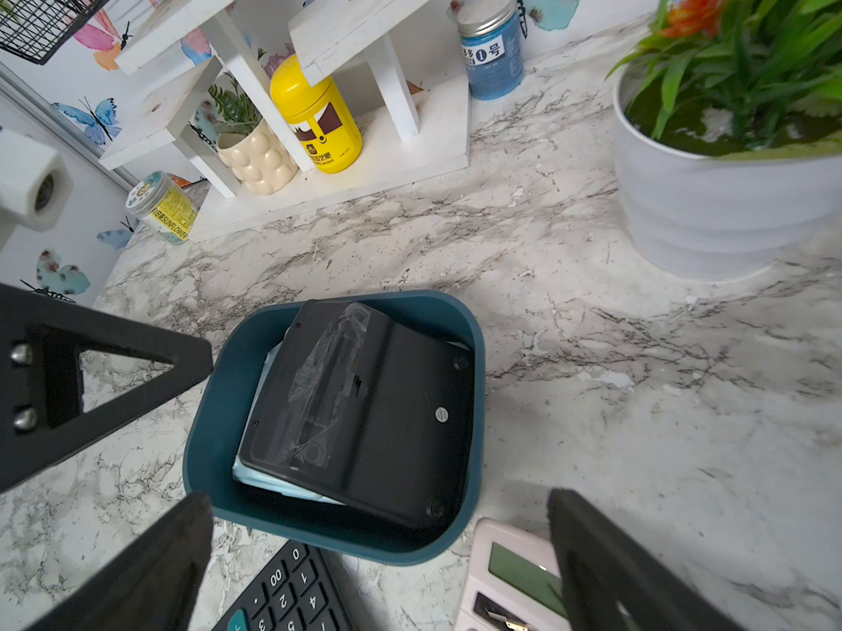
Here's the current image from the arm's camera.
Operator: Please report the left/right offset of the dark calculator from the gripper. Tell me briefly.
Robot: Roughly 0.060 meters left for the dark calculator.
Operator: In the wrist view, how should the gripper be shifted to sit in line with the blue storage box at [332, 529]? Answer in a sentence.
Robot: Slide 0.028 meters left and 0.140 meters down.
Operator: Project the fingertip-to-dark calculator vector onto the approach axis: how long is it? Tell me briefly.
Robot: Estimated 0.079 meters.
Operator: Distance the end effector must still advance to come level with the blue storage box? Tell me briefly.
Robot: 0.090 meters from the fingertips.
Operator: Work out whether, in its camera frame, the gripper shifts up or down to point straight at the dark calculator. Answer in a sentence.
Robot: It has to go down to point at the dark calculator.
